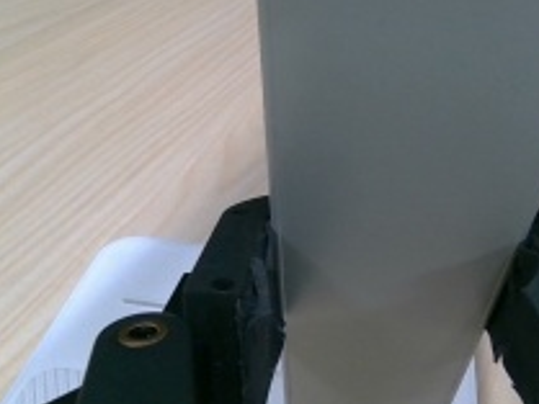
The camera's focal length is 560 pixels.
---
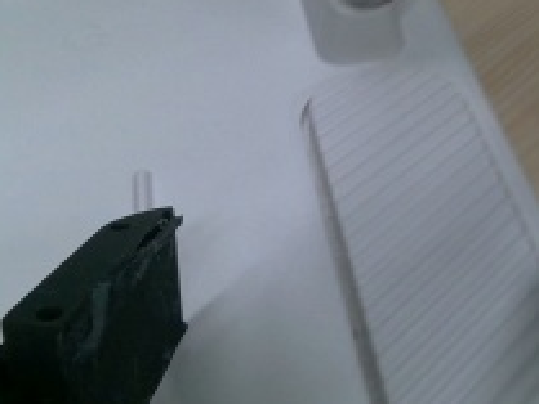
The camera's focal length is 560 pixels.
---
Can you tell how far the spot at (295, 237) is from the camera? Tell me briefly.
Maybe 0.110 meters.
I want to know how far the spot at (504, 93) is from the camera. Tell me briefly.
Depth: 0.160 meters.
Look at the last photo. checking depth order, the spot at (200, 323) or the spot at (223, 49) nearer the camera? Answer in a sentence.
Pretty sure it's the spot at (200, 323).
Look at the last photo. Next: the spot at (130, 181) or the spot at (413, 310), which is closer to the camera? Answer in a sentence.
The spot at (413, 310) is closest.
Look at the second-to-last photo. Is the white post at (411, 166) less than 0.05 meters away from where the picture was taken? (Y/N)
N
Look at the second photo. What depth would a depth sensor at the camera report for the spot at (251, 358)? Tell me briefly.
About 0.096 meters from the camera.
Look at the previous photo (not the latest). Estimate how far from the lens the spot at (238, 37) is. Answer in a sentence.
It's about 0.460 meters away.
